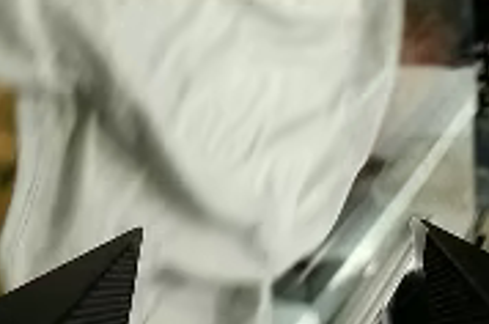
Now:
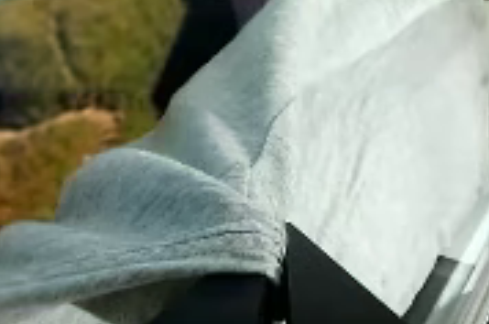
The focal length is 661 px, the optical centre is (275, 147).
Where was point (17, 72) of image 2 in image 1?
out of view
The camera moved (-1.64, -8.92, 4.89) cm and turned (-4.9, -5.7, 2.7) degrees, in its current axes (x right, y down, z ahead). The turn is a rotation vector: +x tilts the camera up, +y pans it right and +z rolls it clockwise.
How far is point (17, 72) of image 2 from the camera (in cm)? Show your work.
In image 1: out of view, so can't triangulate
Depth by eye ~ 26.8 cm
